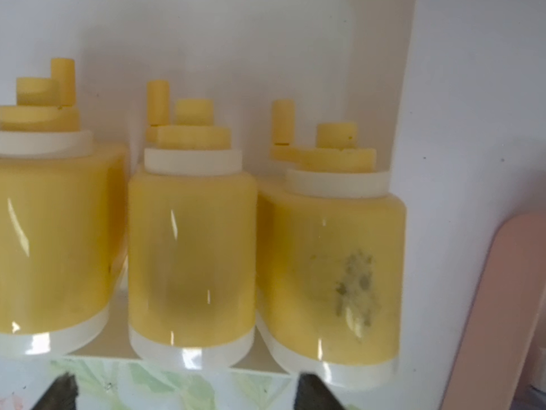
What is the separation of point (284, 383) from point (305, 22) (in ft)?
0.61

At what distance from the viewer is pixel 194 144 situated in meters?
0.12

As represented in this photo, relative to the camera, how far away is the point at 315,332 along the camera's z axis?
0.443ft

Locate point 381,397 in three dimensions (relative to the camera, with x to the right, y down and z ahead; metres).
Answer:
(0.059, 0.104, 0.252)

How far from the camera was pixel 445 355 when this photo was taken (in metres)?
0.26

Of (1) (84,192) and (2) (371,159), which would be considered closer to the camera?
(1) (84,192)

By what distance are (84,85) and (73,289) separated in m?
0.10

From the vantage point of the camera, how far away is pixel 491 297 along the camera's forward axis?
241 mm

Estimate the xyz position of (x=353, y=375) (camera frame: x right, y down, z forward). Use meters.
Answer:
(0.024, 0.052, 0.139)

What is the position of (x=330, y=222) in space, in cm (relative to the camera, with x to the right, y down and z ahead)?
(1.7, 0.5, 13.0)

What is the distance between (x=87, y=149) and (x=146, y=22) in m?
0.09

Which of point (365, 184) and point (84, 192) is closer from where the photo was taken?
point (84, 192)

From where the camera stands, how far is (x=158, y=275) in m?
0.12

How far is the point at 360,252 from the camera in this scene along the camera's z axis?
0.13 meters

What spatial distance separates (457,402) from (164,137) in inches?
8.74

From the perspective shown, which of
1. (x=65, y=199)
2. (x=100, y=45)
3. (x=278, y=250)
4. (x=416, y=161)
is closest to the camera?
(x=65, y=199)

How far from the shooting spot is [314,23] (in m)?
0.20

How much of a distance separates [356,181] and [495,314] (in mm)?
141

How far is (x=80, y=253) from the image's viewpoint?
4.51 inches

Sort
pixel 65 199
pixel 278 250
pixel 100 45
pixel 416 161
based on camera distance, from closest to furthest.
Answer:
pixel 65 199 < pixel 278 250 < pixel 100 45 < pixel 416 161

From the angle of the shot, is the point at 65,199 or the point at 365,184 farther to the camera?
the point at 365,184

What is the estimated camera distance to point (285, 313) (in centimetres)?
14.0

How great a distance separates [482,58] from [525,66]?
0.03 meters
